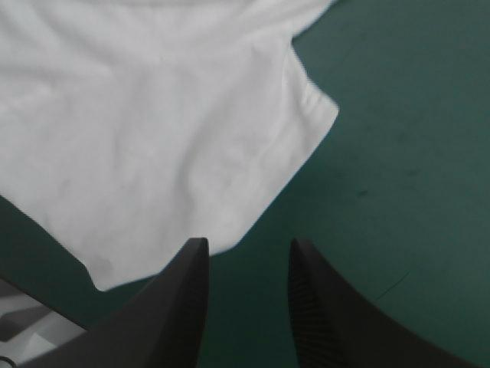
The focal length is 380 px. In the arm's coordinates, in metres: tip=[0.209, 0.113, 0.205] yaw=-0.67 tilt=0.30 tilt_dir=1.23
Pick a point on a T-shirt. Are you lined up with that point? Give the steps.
T-shirt: at (154, 138)
Where the gripper would land: (263, 202)
Offset right in the picture ≈ -0.072 m
Offset up in the picture ≈ 0.038 m
Picture right, in the arm's axes = (cos(yaw), sin(yaw)) = (cos(-0.67), sin(-0.67)) = (0.784, -0.621)
Picture up, in the arm's axes = (-sin(yaw), cos(yaw)) = (0.621, 0.784)
Move = offset right × picture right + offset up × picture up = -0.072 × (0.784, -0.621) + 0.038 × (0.621, 0.784) = (-0.033, 0.075) m
New position = tip + move = (0.209, 0.113) + (-0.033, 0.075) = (0.176, 0.188) m
Length of the move = √((-0.033)² + 0.075²) = 0.082 m
Lined up (within 0.02 m)? 0.082 ≥ 0.02, so no
